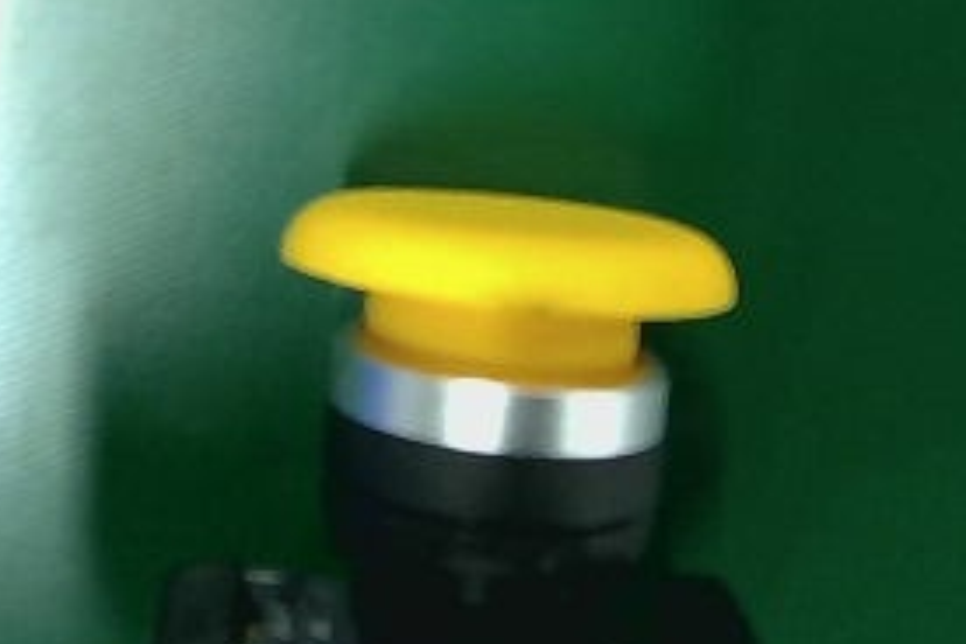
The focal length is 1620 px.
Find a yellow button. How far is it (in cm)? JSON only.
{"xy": [526, 288], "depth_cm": 13.6}
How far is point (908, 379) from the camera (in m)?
0.168
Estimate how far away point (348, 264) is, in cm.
14.2
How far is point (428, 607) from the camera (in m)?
0.130
